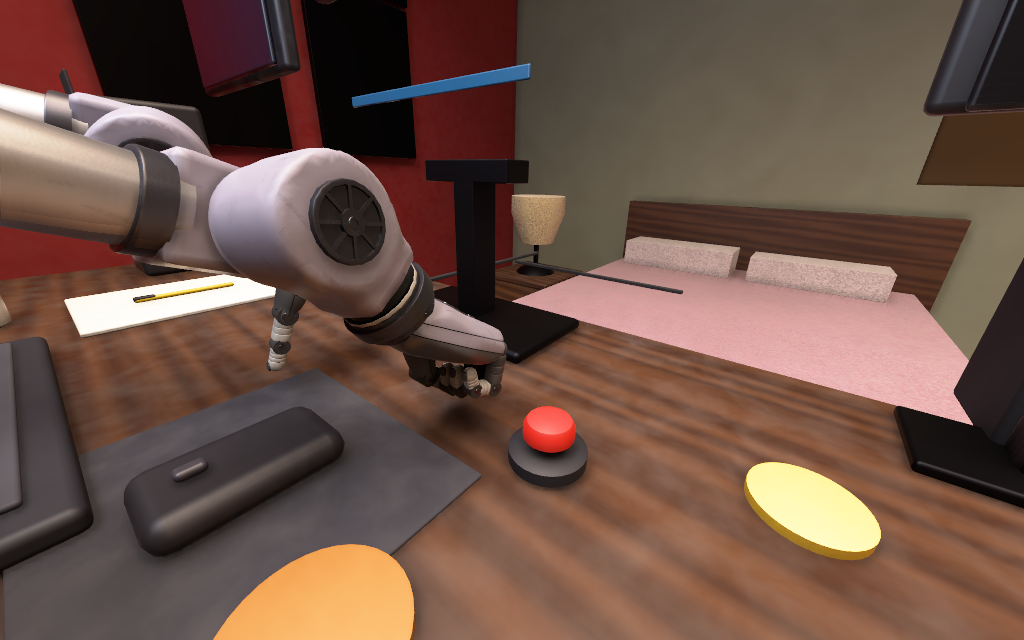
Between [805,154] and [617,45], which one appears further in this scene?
[617,45]

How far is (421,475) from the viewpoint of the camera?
0.30 meters

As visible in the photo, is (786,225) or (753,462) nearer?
(753,462)

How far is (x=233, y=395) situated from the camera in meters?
0.41

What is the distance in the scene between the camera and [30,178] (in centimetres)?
14.8

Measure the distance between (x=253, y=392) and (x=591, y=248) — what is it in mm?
2557

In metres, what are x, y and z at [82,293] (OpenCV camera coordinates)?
(-0.838, -0.052, 0.720)

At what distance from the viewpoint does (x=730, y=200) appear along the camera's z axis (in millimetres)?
2117

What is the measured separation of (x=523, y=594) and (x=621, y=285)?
5.326ft

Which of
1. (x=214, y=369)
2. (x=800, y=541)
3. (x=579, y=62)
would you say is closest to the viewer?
(x=800, y=541)

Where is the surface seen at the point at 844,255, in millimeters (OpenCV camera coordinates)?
(1641, -318, 1822)

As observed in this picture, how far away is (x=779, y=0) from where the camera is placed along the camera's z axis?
1772 millimetres

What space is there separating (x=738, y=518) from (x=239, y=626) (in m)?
0.32

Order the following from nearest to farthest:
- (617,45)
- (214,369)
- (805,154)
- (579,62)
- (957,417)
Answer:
(214,369)
(957,417)
(805,154)
(617,45)
(579,62)

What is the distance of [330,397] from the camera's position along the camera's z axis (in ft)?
1.31

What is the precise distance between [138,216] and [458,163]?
39.8cm

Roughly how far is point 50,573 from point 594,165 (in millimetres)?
2757

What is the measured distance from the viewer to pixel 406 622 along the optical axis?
196 mm

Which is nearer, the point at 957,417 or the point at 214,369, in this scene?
the point at 214,369

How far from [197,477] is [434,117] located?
2423 millimetres

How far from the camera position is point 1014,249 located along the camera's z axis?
1549 mm

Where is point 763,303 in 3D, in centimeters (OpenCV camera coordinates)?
(103.2, -6.8, 151.5)

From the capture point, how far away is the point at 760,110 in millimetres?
1927
